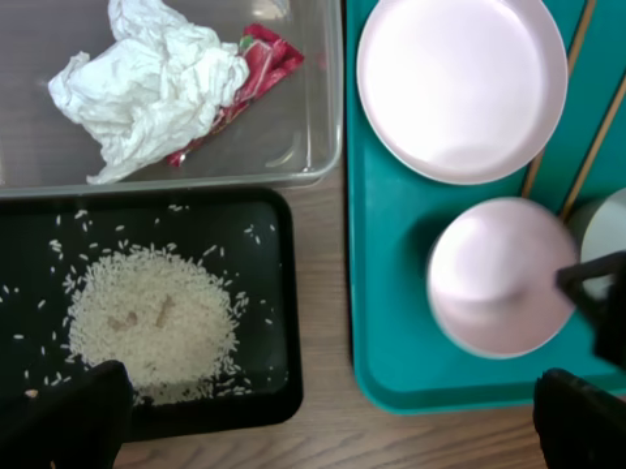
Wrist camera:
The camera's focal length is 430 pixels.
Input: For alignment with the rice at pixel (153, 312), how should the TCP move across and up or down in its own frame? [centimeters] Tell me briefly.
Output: Move 15.0 centimetres left and 13.8 centimetres down.
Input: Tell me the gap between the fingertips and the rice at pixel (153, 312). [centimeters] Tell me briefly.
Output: That's about 29.7 centimetres.
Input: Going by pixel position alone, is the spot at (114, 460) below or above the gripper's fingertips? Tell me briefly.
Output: The spot at (114, 460) appears below the gripper's fingertips in the picture.
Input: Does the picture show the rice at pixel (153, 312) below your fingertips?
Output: No.
